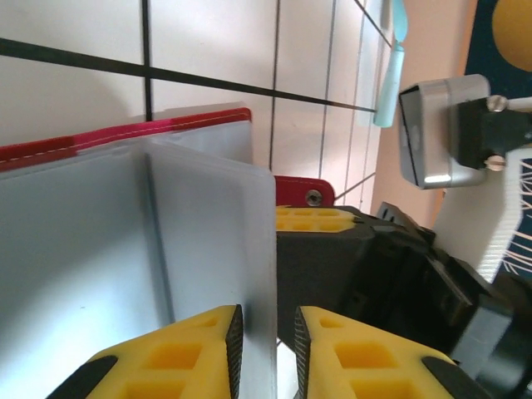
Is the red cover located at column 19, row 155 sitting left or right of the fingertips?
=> Confirmed: left.
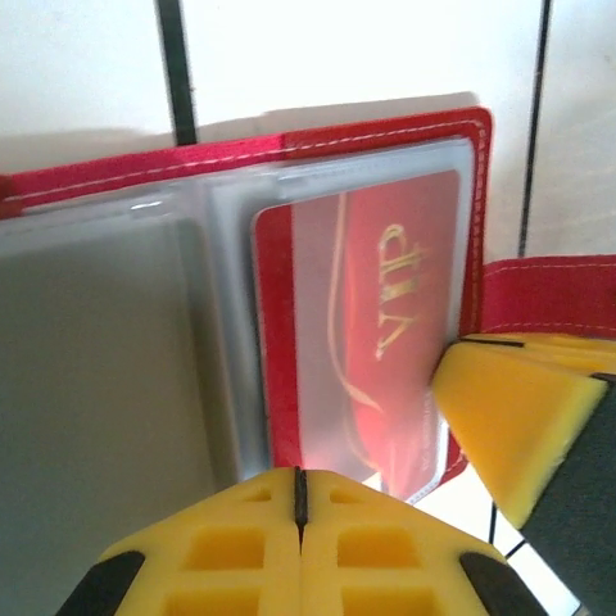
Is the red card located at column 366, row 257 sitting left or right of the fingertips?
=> Confirmed: right.
